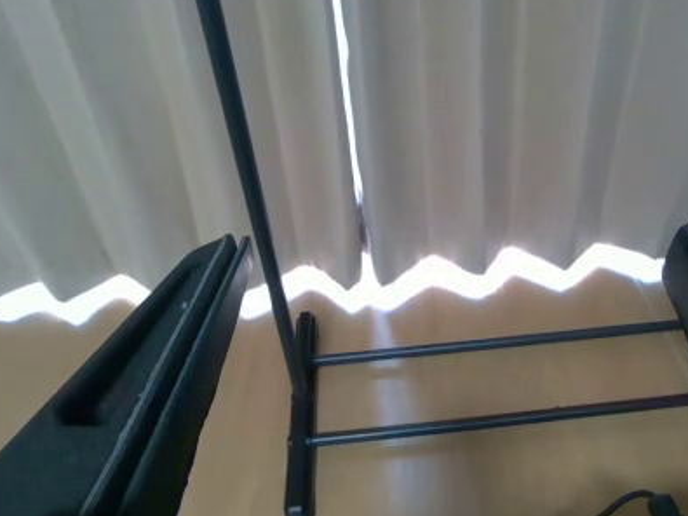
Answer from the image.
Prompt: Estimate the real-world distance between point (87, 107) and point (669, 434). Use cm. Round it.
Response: around 101 centimeters

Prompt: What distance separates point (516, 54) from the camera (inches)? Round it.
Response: around 33 inches

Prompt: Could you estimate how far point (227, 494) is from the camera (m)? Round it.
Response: around 0.84 meters

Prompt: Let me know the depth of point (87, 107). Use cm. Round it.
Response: around 93 centimeters

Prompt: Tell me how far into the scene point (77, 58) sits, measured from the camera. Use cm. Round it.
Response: around 88 centimeters

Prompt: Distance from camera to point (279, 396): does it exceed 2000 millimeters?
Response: no

